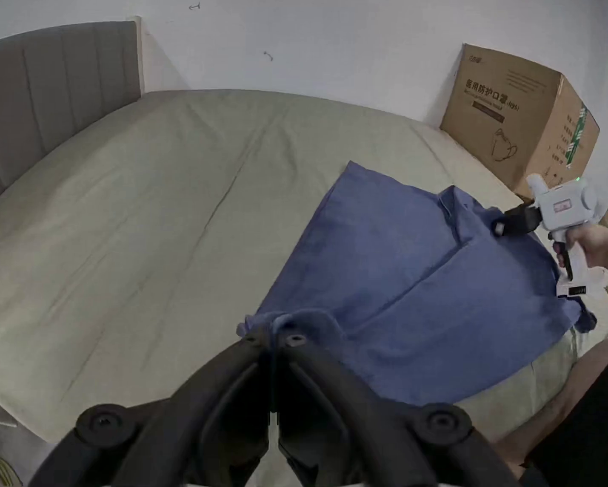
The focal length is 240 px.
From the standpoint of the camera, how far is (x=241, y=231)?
29.2 centimetres

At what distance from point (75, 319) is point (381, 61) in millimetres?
1276

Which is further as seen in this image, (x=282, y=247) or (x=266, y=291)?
(x=282, y=247)

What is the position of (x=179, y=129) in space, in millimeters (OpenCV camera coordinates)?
(-302, -281, 498)

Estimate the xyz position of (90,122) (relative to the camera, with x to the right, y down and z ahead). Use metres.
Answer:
(-0.677, -0.385, 0.498)

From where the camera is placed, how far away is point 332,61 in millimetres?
851

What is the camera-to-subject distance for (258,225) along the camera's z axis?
0.31 meters

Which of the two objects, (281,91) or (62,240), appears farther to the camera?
(281,91)

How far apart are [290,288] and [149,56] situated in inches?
46.60

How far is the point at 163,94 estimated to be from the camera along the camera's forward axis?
0.78 m

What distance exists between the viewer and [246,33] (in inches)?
28.49

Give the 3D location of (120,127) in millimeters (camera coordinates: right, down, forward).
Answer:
(-502, -318, 484)

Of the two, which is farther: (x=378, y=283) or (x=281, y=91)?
(x=281, y=91)

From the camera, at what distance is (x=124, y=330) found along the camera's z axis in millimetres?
176

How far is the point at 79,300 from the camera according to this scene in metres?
0.18

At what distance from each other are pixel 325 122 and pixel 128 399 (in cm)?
76.8

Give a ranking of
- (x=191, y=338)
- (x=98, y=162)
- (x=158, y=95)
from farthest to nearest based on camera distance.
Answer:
(x=158, y=95)
(x=98, y=162)
(x=191, y=338)

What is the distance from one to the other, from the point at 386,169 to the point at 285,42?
0.76 meters

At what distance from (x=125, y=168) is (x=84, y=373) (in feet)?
1.19

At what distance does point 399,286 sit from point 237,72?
104.6 cm

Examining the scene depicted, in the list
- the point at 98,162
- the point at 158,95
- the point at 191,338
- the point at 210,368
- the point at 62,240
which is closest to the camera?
the point at 210,368

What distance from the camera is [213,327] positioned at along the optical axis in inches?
8.02

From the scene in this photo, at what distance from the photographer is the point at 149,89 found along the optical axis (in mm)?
815
